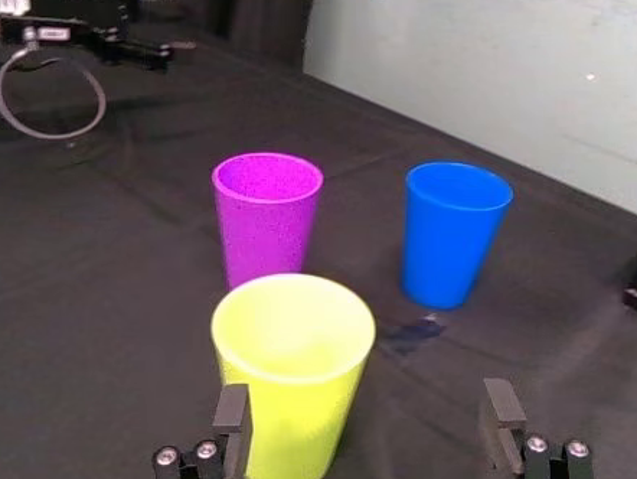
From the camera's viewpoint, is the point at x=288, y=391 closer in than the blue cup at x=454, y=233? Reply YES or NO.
YES
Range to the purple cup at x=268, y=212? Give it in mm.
about 314 millimetres
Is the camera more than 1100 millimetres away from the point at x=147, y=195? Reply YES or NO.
NO
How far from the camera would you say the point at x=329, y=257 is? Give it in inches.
about 16.4 inches
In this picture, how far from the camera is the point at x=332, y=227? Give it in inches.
about 17.8 inches
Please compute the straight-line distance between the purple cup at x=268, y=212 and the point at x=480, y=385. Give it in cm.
about 15.4 centimetres
